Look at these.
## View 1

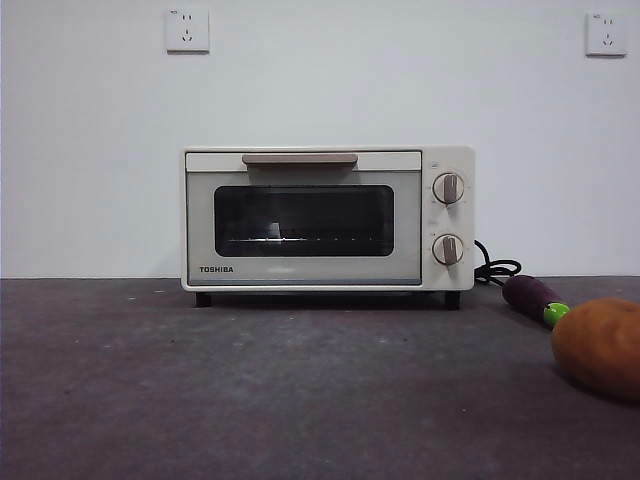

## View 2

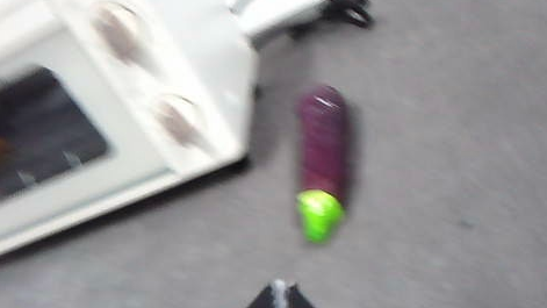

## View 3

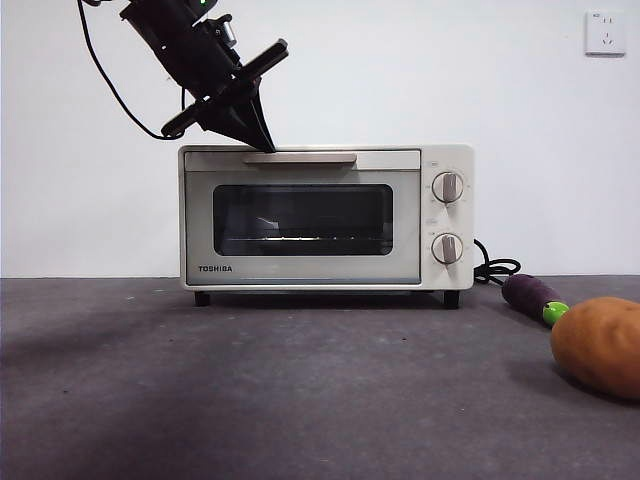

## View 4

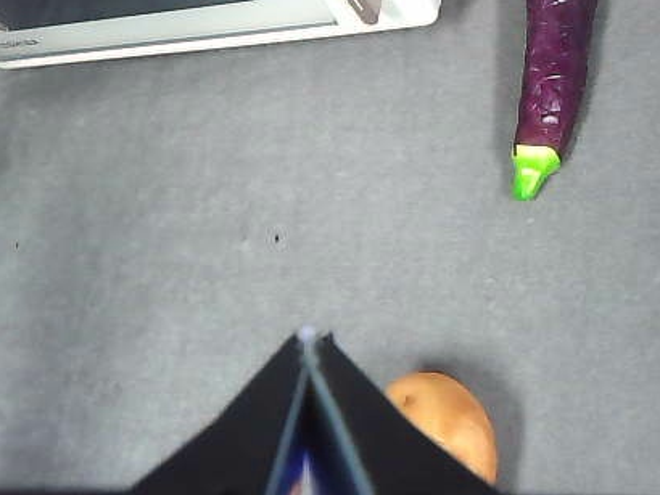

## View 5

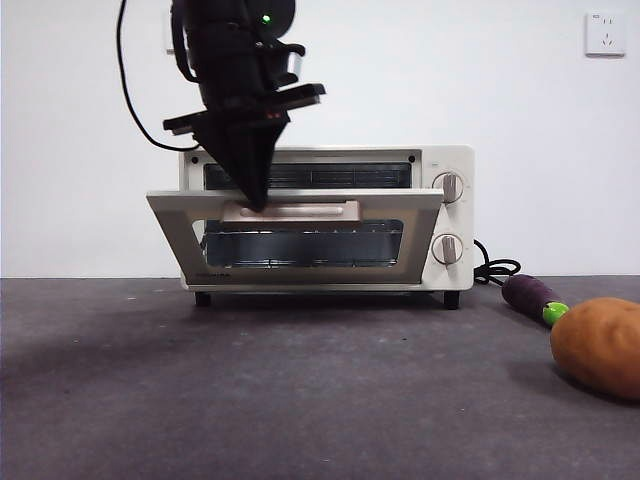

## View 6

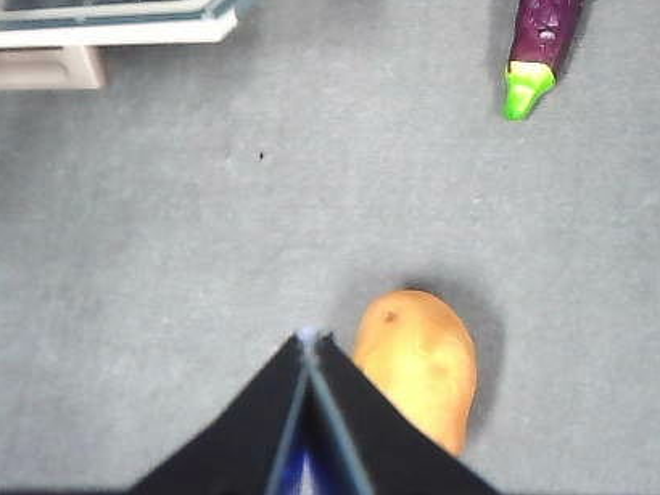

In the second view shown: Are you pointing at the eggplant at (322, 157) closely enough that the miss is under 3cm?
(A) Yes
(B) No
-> B
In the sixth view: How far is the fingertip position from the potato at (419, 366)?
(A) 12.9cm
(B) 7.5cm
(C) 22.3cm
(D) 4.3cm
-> C
